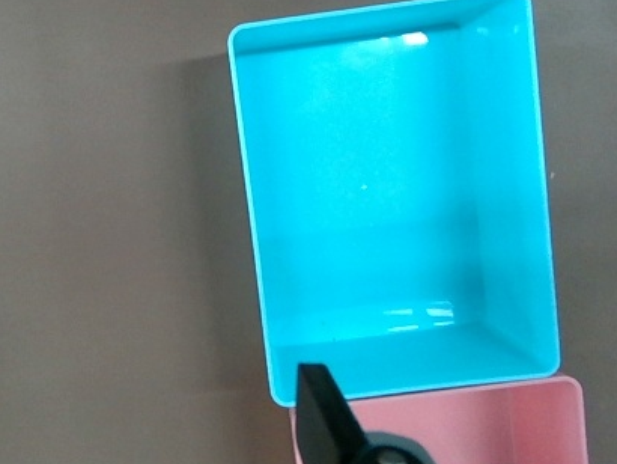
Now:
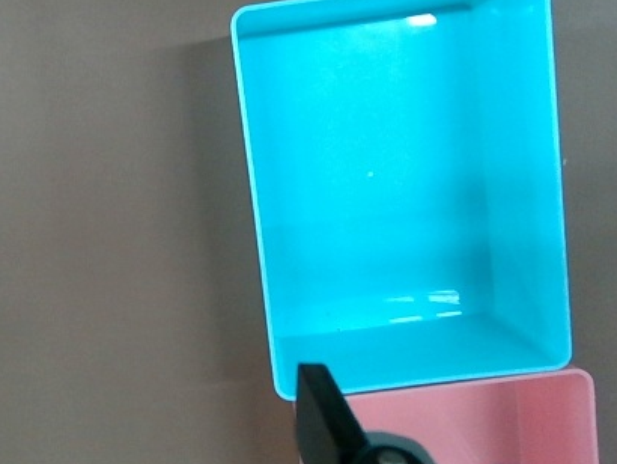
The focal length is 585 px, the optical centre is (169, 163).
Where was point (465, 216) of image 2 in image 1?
[457, 227]
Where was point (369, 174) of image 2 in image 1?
[363, 186]
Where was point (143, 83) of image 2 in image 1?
[144, 98]
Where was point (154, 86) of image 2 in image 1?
[154, 101]
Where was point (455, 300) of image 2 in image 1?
[448, 311]
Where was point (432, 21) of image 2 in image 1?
[423, 39]
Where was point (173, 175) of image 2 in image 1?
[173, 187]
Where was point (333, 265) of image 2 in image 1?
[328, 276]
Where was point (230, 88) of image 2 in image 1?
[228, 103]
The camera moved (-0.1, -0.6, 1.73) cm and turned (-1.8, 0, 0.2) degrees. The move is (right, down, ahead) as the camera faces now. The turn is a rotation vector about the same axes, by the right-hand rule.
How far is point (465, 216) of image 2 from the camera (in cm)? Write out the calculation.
Match in image 1: (457, 227)
Lens distortion: small
Corrected for the turn = (457, 227) rotated by (1.8, 0, -0.2) degrees = (456, 207)
Disparity in x = 456 - 465 = -9 px, too small to triangulate
Depth ≈ 55.5 cm
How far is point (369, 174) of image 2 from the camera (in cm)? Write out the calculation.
Match in image 1: (363, 186)
Lens distortion: small
Corrected for the turn = (363, 186) rotated by (1.8, 0, -0.2) degrees = (363, 167)
Disparity in y = 167 - 174 = -7 px, too small to triangulate
Depth ≈ 55.3 cm
